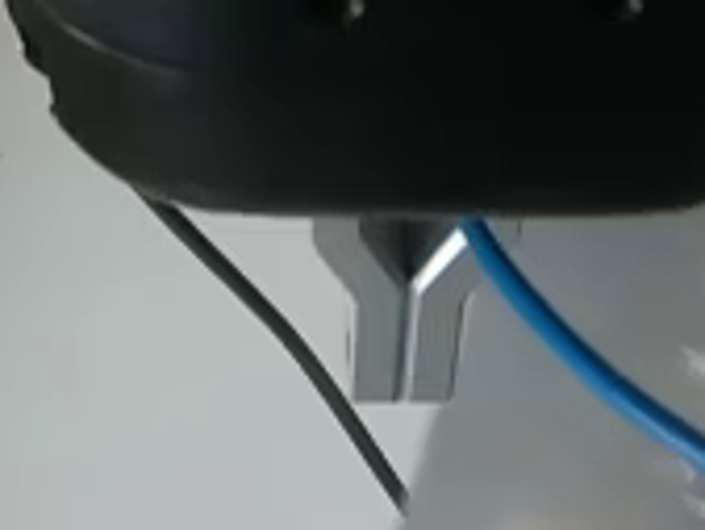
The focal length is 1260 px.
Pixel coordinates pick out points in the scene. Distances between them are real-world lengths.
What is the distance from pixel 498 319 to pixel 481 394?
0.017m

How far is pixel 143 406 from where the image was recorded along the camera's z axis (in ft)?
3.801

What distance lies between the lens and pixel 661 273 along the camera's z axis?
255 millimetres

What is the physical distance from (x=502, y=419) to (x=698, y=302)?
0.145 feet

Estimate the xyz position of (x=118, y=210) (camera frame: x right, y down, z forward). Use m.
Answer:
(-0.237, -0.055, 1.278)

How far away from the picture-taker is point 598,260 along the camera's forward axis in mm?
261

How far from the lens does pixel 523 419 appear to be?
0.251 metres

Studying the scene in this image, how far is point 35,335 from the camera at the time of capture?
1247 millimetres

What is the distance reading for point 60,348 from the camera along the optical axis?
122.7 cm

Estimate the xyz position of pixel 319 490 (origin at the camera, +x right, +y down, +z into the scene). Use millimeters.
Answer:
(-28, 190, 1058)

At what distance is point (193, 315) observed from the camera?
1.182 m

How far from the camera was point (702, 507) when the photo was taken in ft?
0.751

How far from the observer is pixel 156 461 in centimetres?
112.8

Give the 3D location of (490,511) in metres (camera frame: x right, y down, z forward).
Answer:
(0.027, 0.048, 0.244)
